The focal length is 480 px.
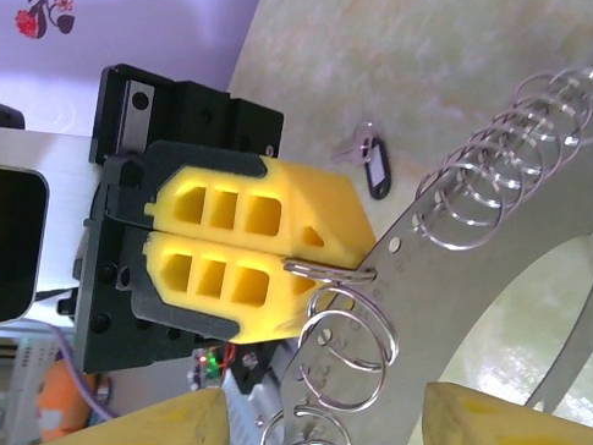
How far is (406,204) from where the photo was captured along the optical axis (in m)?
0.307

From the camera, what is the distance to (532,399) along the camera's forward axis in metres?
0.213

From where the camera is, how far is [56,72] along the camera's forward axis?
62.4 cm

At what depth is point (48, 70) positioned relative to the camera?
619 mm

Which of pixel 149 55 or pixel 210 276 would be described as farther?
pixel 149 55

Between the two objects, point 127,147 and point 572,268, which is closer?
point 127,147

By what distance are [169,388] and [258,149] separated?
0.487 meters

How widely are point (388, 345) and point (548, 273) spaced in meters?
0.146

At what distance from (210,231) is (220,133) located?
2.35 inches

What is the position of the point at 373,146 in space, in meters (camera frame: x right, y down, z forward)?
(0.056, -0.055, 0.343)

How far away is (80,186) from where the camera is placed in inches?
6.42

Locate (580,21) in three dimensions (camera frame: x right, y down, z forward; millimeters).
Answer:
(141, -100, 229)

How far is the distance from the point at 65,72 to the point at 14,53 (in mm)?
59

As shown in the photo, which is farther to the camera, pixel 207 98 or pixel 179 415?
pixel 207 98

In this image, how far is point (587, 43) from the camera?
223 mm

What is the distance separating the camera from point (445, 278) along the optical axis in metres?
0.117

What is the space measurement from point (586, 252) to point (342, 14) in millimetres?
306

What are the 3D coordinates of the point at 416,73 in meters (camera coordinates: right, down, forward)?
(0.083, -0.102, 0.323)

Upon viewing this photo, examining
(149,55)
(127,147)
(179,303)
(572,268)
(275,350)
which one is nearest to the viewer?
(179,303)

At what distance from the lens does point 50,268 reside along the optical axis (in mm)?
164

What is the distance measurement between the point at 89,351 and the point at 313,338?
0.081 metres

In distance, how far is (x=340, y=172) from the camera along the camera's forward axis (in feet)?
1.237

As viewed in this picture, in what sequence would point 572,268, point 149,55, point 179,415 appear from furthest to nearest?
point 149,55 > point 572,268 > point 179,415
